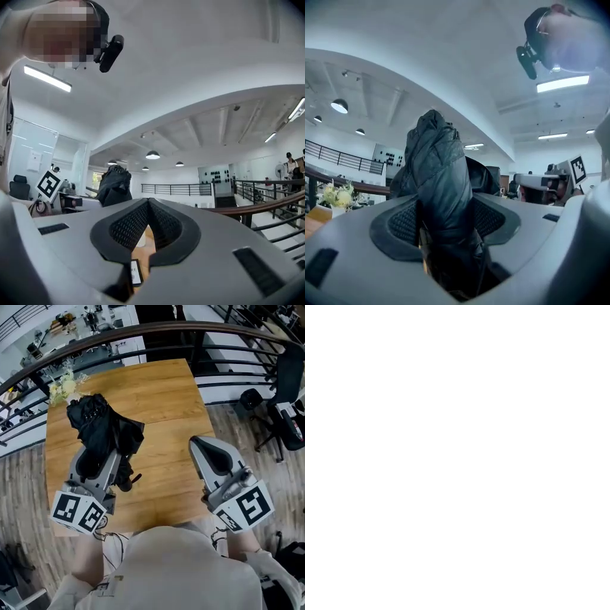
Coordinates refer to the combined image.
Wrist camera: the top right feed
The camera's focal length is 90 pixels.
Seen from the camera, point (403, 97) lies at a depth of 2.79 meters.
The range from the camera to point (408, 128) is 5.28 meters.
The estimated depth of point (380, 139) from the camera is 4.52 meters.
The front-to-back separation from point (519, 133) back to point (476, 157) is 2.34 meters.
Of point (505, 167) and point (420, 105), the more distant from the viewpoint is point (505, 167).
